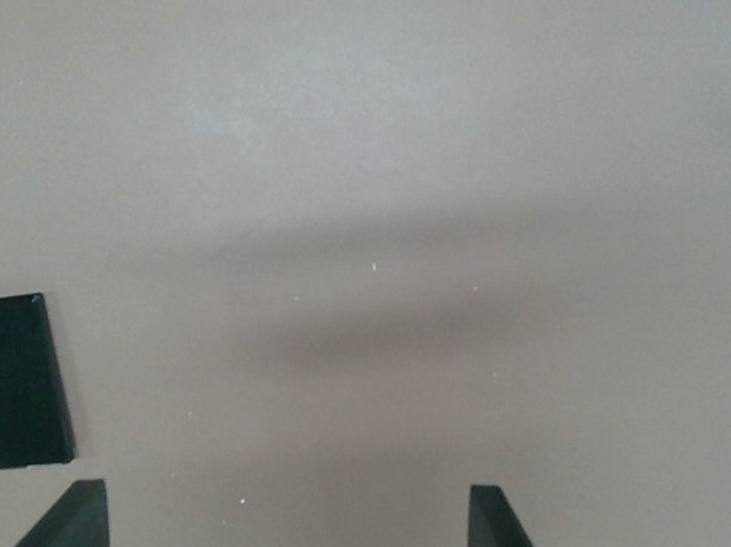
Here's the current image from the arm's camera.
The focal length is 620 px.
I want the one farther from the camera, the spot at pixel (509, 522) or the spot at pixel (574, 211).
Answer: the spot at pixel (574, 211)
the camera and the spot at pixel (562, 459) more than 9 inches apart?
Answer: yes
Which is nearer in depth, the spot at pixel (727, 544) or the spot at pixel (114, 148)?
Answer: the spot at pixel (114, 148)
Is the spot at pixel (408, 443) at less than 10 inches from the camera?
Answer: no
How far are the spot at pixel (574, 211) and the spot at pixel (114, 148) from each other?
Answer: 15.4 inches
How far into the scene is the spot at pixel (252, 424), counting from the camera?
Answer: 21.6 inches
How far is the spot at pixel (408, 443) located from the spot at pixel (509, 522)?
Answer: 17.3 inches
